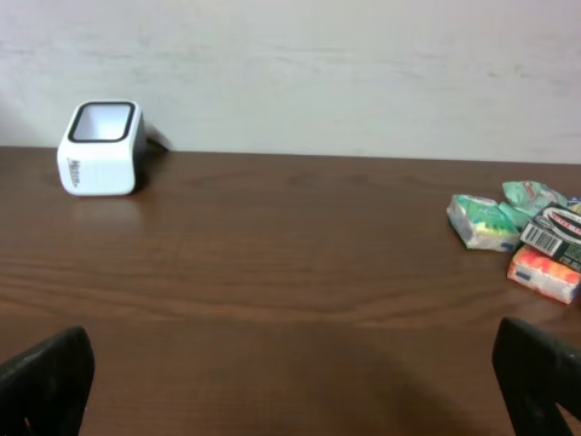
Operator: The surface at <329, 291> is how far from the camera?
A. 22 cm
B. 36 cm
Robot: B
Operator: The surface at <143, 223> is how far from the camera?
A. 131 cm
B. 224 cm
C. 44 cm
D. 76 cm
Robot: C
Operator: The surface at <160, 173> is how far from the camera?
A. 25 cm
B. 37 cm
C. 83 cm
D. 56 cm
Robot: D
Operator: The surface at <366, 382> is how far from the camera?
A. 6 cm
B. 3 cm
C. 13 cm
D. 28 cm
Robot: D
